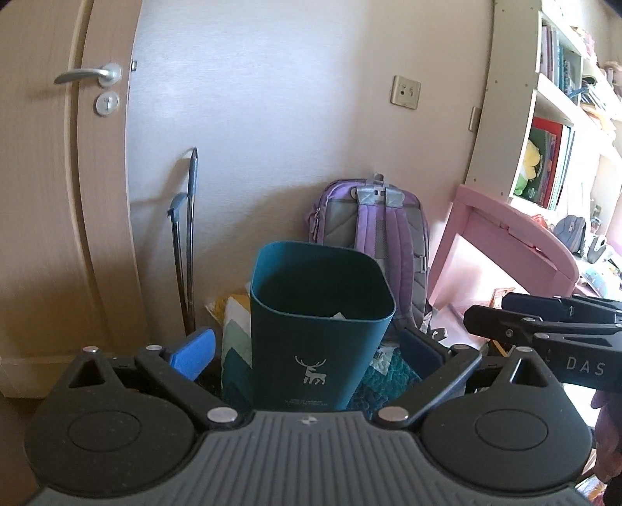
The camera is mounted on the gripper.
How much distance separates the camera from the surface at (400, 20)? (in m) 0.56 meters from the camera.
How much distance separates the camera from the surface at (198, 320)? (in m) 0.89 meters from the camera.
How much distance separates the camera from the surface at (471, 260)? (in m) 1.03 meters from the camera.
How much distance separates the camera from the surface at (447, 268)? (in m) 0.91 meters from the camera.
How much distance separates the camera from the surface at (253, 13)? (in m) 0.50 meters from the camera.
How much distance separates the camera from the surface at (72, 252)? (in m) 0.55 meters from the camera.
